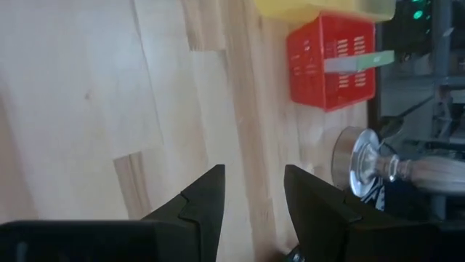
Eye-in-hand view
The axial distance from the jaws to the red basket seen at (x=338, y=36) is 30 cm.
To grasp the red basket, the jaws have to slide right.
